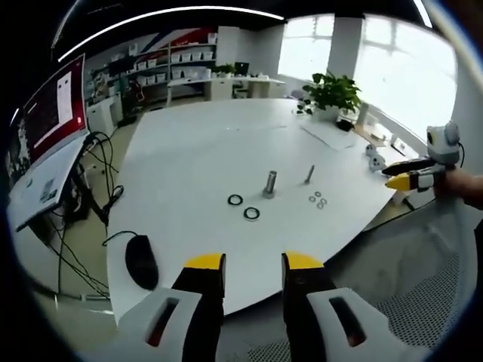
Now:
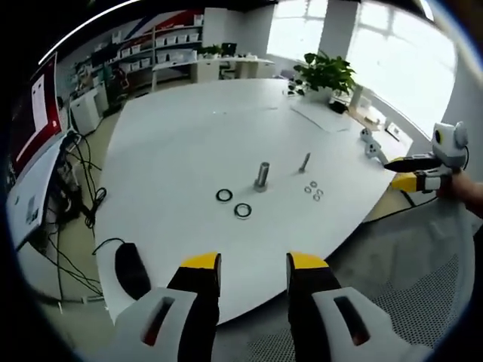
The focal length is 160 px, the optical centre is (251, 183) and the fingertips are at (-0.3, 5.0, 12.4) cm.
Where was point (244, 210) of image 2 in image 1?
[253, 213]
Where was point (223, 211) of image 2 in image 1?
[232, 214]
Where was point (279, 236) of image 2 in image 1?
[284, 239]
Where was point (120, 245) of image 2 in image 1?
[132, 237]
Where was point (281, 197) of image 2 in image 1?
[287, 204]
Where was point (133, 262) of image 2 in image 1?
[145, 253]
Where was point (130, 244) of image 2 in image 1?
[143, 236]
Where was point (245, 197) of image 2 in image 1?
[254, 202]
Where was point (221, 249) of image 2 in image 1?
[228, 249]
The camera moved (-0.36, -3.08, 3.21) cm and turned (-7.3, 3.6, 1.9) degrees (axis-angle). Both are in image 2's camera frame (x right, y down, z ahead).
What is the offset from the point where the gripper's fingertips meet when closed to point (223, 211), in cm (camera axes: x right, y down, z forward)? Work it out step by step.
In image 1: (232, 214)
Lens distortion: small
With the camera's turn undone = (232, 214) rotated by (7.3, -3.6, -1.9) degrees = (223, 194)
Shift in y = 194 - 211 = -17 px
Pixels from centre = 194 - 183 = 11 px
Depth = (focal length * move down - pixels from centre * move ahead) / shift = (160 * (-3.08) - 11 * 3.21) / (-17) = (-492.8 - 35.31) / (-17) = -528.11 / (-17) = 31.1 cm
Right of the camera ≈ -5.6 cm
Down from the camera ≈ 5.6 cm
Offset = (right, down, depth) - fingertips = (-5.6, 5.6, 31.1) - (-0.3, 5.0, 12.4) = (-5.3, 0.6, 18.7) cm
Between the fingers? no
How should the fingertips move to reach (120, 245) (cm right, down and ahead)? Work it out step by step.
In image 1: (132, 237)
Lens distortion: too large to triangulate
Depth ≈ 20.9 cm
Right of the camera ≈ -24.8 cm
Down from the camera ≈ 11.8 cm
Offset = (right, down, depth) - fingertips = (-24.8, 11.8, 20.9) - (-0.3, 5.0, 12.4) = (-24.5, 6.8, 8.5) cm
Between the fingers? no
